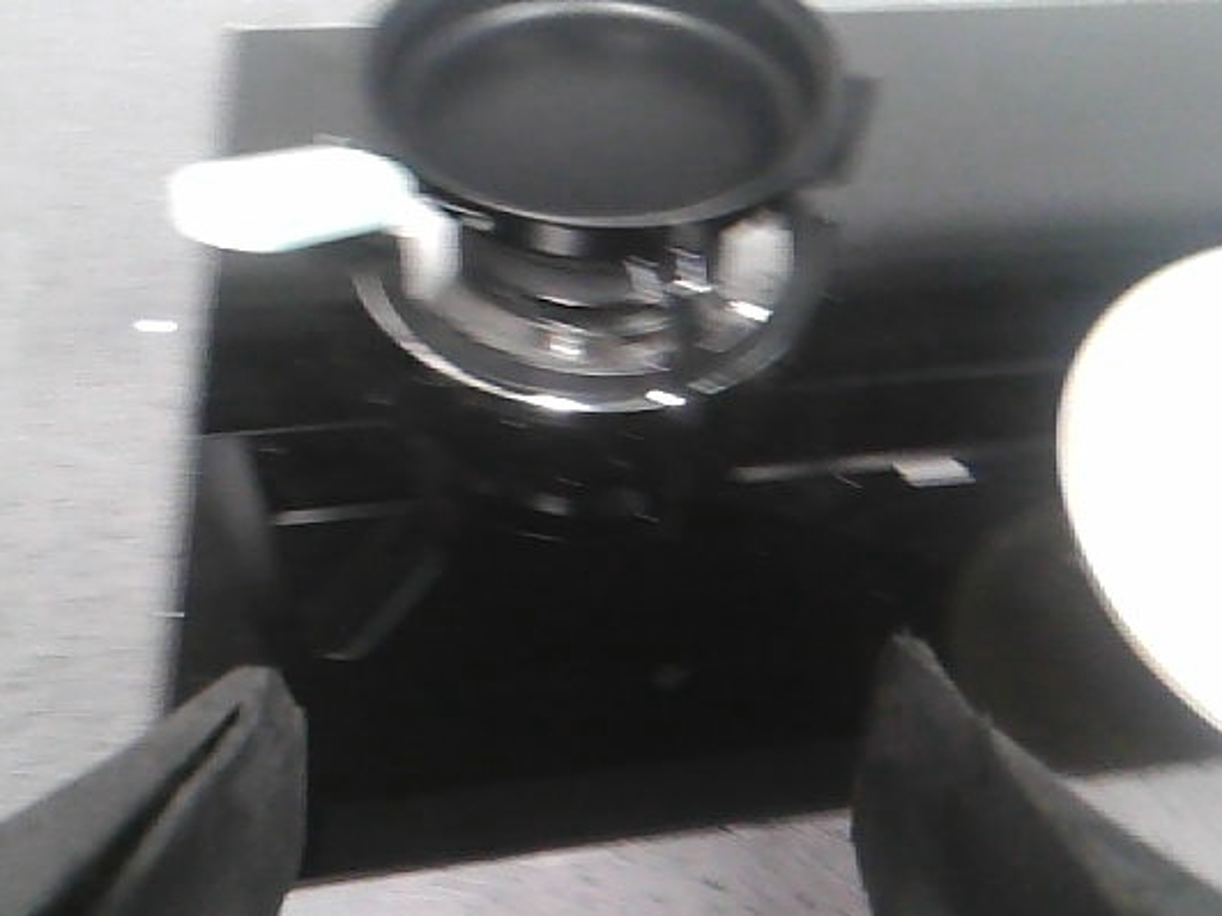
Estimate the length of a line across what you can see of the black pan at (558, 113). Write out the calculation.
Physical size ~ 15.1 cm
Opposite edges: (380, 115), (848, 115)
Apparent size = 848 - 380 = 468 px
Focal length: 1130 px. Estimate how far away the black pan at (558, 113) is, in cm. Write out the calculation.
Distance = focal length * physical size / apparent size = 1130 * 15.1 / 468 = 36.5 cm
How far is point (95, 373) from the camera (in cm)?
40.3
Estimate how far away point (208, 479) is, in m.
0.373
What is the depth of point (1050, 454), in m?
0.396
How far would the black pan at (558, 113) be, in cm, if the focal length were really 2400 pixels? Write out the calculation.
Distance = focal length * physical size / apparent size = 2400 * 15.1 / 468 = 77.4 cm
